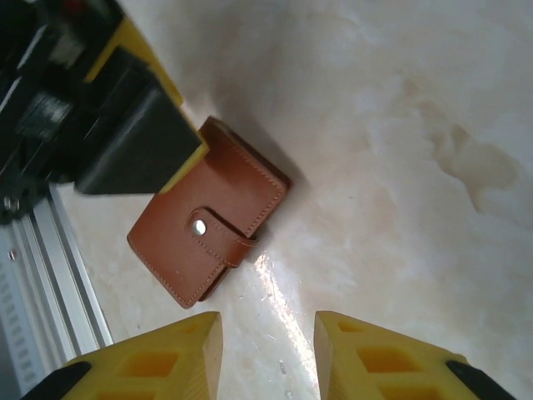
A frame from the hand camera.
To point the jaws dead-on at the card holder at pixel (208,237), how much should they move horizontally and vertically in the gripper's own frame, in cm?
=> Left 3.6 centimetres and down 3.4 centimetres.
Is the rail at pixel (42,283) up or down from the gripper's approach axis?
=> Down.
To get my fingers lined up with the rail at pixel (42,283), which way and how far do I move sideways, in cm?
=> Left 20.2 centimetres.
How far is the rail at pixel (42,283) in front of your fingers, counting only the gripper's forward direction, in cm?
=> About 16.3 centimetres.
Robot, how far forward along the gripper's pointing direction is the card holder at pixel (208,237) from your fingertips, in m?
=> About 0.103 metres.
